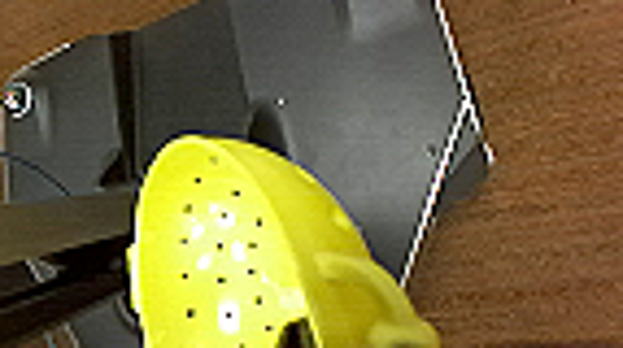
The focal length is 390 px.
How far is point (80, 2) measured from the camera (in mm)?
867

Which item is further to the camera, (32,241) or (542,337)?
(542,337)

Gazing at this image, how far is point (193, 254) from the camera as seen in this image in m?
0.211

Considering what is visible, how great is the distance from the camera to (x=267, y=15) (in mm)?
463

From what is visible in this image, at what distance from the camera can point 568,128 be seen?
0.612 metres

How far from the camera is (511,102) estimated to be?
0.611 metres

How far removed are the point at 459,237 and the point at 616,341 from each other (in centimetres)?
26.9

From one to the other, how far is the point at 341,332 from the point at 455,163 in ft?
1.021

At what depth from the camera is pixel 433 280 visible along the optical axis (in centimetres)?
67.5

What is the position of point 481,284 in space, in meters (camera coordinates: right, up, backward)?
(0.268, -0.176, -0.643)

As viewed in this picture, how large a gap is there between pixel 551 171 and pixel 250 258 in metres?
0.568

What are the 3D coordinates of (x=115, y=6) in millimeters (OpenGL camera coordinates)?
(-432, 371, -837)

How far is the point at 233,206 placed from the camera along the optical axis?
0.679 feet

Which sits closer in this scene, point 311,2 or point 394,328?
point 394,328

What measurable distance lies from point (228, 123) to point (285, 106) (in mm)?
91

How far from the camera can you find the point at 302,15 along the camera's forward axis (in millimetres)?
449

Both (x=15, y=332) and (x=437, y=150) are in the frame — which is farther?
(x=437, y=150)

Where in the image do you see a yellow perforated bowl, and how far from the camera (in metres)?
(250, 250), 0.206 metres
